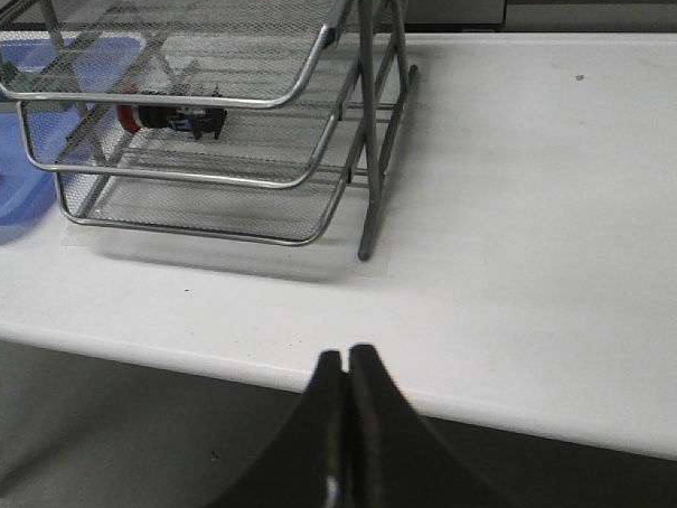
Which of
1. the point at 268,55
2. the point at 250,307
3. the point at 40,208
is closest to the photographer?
the point at 268,55

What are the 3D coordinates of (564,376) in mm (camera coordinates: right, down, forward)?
(152, 82, 375)

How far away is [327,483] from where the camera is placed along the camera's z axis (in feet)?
0.223

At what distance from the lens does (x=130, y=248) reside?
509mm

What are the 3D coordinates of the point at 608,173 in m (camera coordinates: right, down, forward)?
(0.239, -0.071, 0.489)

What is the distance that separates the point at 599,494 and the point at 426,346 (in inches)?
31.03

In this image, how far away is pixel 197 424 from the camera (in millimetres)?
1206

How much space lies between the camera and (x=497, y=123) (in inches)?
21.73

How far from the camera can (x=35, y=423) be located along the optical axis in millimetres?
1270

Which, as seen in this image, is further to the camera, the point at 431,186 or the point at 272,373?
the point at 431,186

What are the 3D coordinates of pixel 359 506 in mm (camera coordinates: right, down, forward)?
(3, 40, 90)

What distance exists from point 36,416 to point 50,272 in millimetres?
954

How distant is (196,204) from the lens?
532mm

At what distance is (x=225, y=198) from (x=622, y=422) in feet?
1.232

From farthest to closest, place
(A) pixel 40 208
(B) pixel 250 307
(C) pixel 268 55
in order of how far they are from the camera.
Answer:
1. (A) pixel 40 208
2. (B) pixel 250 307
3. (C) pixel 268 55

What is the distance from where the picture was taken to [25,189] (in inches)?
21.15

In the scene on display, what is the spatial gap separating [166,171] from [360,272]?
171 millimetres

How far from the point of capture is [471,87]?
59.5 centimetres

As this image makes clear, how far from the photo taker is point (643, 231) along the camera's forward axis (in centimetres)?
44.3

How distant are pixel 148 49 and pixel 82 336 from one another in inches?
9.18

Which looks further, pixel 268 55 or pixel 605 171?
pixel 605 171

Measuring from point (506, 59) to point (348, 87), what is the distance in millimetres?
304

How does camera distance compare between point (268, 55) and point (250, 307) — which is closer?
point (268, 55)
